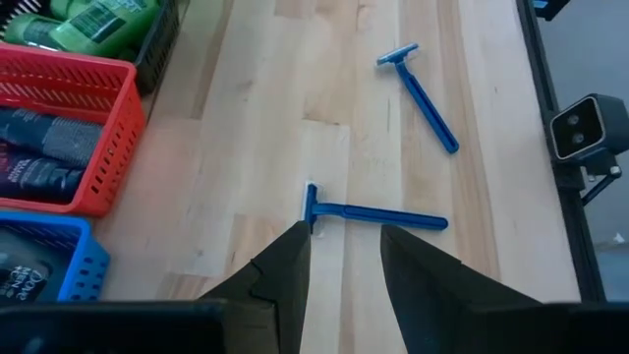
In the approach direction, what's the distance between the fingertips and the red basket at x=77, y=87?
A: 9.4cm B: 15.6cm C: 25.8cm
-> B: 15.6cm
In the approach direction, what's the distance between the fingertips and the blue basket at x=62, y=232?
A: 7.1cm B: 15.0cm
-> A: 7.1cm
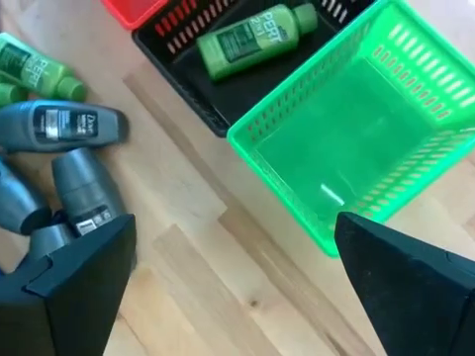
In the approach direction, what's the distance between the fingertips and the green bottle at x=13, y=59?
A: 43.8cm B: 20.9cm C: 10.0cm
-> B: 20.9cm
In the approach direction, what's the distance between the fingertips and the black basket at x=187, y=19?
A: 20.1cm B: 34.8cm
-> A: 20.1cm
